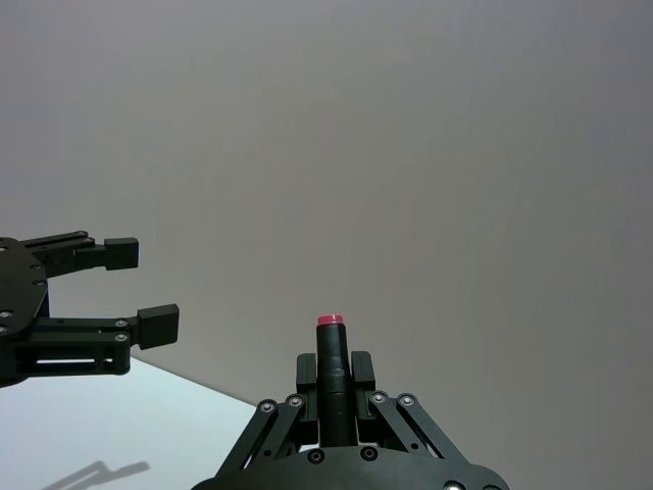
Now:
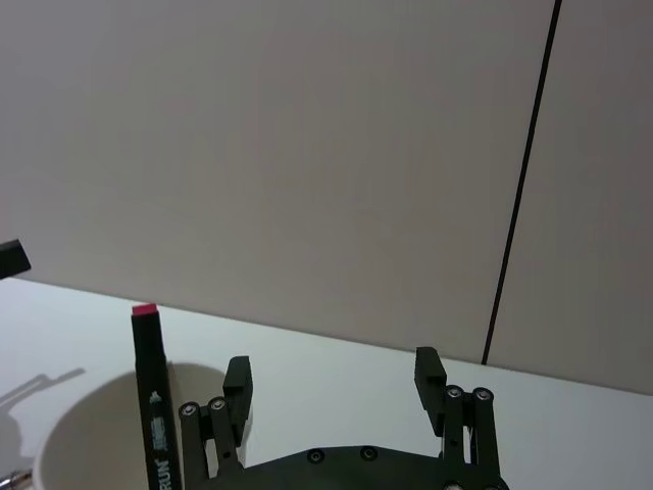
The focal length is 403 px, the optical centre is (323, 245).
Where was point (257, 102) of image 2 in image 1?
[407, 198]
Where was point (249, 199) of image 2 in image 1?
[370, 297]
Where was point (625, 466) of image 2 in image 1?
out of view
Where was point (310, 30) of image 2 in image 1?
[485, 137]
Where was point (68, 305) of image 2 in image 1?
[130, 377]
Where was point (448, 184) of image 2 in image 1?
[620, 319]
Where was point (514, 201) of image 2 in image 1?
out of view
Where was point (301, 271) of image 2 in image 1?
[411, 388]
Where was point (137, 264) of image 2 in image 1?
[216, 345]
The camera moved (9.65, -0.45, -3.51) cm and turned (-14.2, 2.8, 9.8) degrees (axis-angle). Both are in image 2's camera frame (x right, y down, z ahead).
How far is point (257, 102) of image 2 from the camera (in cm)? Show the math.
Match in image 1: (407, 198)
Lens distortion: small
Corrected for the turn = (407, 198) rotated by (14.2, -2.8, -9.8) degrees = (373, 80)
Disparity in x = 373 − 257 = 116 px
Pixels from centre = 373 − 323 = 50 px
Depth = (focal length × move right − pixels from centre × move ahead) ÷ disparity = (403 × 9.65 − 50 × (-3.51)) ÷ 116 = (3888.95 − (-175.5)) ÷ 116 = 4064.45 ÷ 116 = 35.0 cm
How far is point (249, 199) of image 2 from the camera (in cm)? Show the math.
Match in image 1: (370, 297)
Lens distortion: small
Corrected for the turn = (370, 297) rotated by (14.2, -2.8, -9.8) degrees = (350, 190)
Disparity in x = 350 − 249 = 101 px
Pixels from centre = 350 − 323 = 27 px
Depth = (focal length × move right − pixels from centre × move ahead) ÷ disparity = (403 × 9.65 − 27 × (-3.51)) ÷ 101 = (3888.95 − (-94.77)) ÷ 101 = 3983.72 ÷ 101 = 39.4 cm
